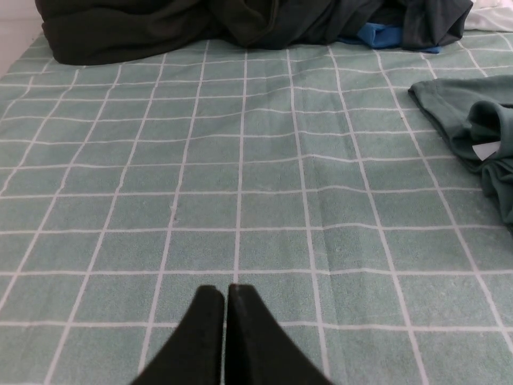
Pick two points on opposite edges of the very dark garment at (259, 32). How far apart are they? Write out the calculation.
Actual size ≈ 47.4 cm
Edges: (44, 32), (463, 32)
Apparent size = 463 - 44 = 419 px
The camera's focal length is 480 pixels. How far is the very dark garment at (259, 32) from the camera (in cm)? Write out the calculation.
Depth = focal length × actual size / apparent size = 480 × 47.4 / 419 = 54.3 cm
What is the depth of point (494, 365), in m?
0.237
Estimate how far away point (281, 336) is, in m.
0.090
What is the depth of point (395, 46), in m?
0.529
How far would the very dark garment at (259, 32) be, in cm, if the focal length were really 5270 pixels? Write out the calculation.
Depth = focal length × actual size / apparent size = 5270 × 47.4 / 419 = 596.2 cm
